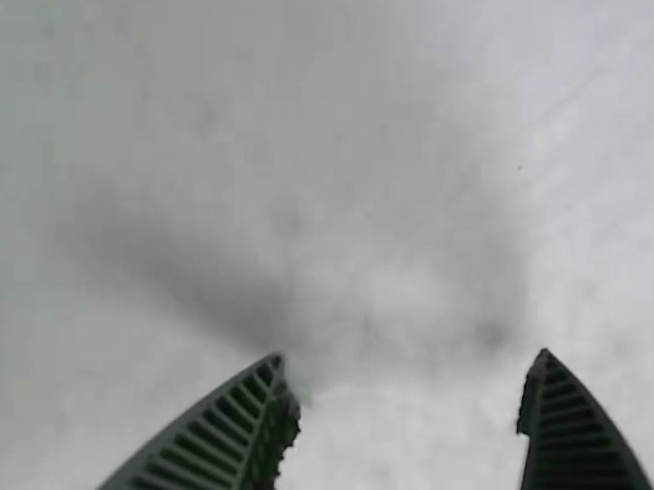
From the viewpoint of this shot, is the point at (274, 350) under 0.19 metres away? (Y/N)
Y.
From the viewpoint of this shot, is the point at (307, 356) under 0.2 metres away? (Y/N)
Y.
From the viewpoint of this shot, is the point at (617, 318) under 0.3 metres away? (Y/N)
Y.
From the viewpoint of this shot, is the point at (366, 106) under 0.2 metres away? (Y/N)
Y.
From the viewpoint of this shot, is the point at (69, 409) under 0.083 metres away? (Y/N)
N.
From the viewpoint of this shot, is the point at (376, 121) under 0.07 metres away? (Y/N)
N.
